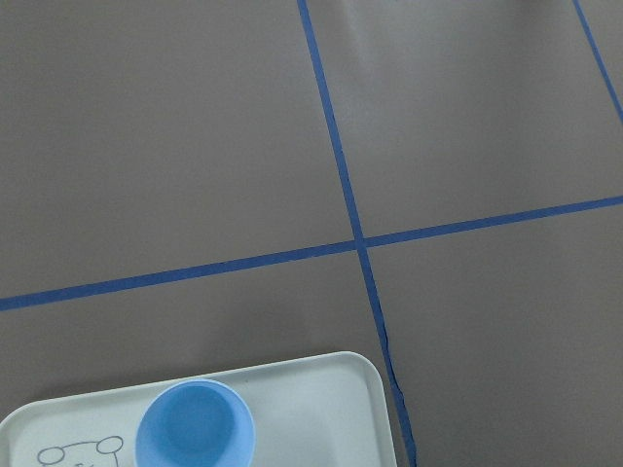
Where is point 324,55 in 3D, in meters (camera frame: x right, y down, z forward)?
(0.014, -0.196, 0.493)

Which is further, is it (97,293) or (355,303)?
(355,303)

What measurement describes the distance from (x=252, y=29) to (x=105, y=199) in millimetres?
236

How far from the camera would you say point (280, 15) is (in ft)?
1.61

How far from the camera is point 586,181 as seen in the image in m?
0.54

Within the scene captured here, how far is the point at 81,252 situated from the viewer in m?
0.38

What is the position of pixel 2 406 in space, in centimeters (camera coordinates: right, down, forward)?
(-23.5, 12.9, 34.1)

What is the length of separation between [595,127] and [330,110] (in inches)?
13.60

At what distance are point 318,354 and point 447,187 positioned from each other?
22.6cm

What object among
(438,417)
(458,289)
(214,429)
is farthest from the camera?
(458,289)

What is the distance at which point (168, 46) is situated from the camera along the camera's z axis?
451 mm

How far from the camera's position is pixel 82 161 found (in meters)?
0.40

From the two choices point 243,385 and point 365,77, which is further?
point 365,77

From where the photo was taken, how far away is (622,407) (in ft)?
1.54

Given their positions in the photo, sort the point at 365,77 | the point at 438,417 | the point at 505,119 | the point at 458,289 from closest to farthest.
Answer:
the point at 438,417, the point at 458,289, the point at 365,77, the point at 505,119

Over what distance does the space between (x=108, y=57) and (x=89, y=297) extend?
0.752 feet

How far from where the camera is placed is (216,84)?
0.45 metres

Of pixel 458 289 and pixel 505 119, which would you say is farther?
pixel 505 119

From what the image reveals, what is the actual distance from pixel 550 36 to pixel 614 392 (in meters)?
0.44

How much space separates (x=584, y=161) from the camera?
545 mm

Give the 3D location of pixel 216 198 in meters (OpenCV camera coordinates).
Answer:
(-0.089, -0.035, 0.423)

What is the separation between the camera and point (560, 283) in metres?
0.49

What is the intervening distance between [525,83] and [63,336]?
566mm
